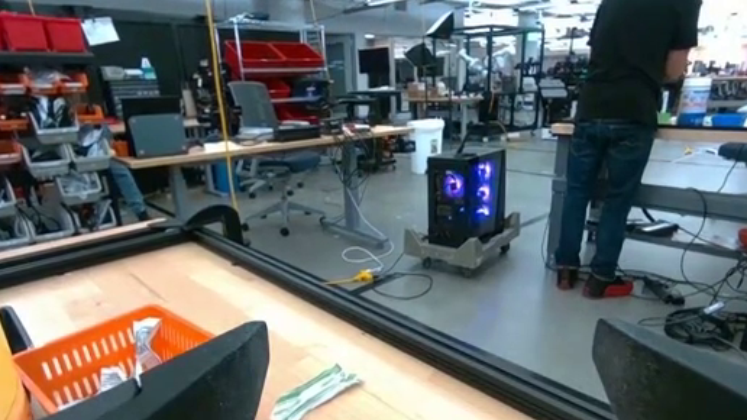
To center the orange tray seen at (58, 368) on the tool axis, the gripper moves 26.4 cm left and 15.2 cm down.
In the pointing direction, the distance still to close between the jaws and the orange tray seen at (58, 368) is 20.9 cm.
